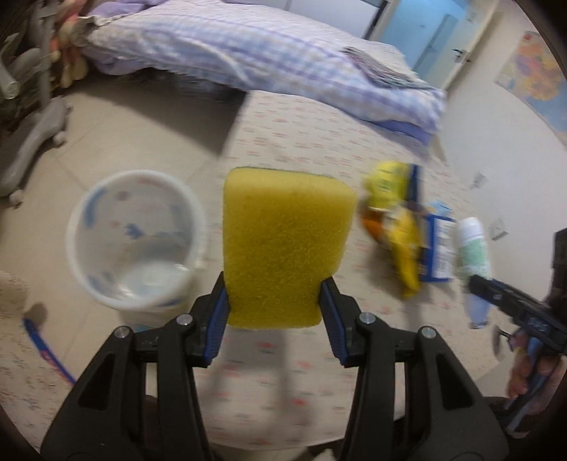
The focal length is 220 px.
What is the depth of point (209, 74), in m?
0.534
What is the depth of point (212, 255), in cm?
22.8
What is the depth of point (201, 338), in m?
0.067
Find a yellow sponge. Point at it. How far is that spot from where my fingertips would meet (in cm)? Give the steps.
Where the fingertips would meet: at (274, 280), depth: about 13.1 cm
Yellow sponge: at (286, 223), depth: about 9.0 cm
Ahead = object depth - fingertip depth = 9.0 - 13.1 = -4.1 cm
Right of the fingertips: about 0.5 cm
Down from the fingertips: about -3.5 cm
Distance = sqrt(ahead^2 + right^2 + down^2) = sqrt((-4.1)^2 + 0.5^2 + (-3.5)^2) = 5.4 cm
